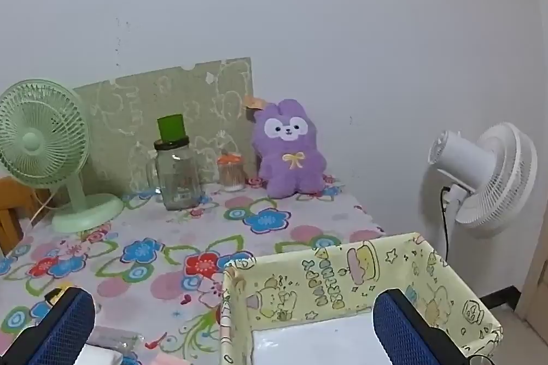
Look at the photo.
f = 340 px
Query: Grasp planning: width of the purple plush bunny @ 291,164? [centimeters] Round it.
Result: 12 centimeters
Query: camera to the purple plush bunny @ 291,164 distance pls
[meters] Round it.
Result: 0.65 meters
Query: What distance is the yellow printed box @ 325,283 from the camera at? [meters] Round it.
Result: 0.30 meters
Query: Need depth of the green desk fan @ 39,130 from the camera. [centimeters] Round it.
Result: 52 centimeters
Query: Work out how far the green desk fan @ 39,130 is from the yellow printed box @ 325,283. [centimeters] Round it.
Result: 52 centimeters
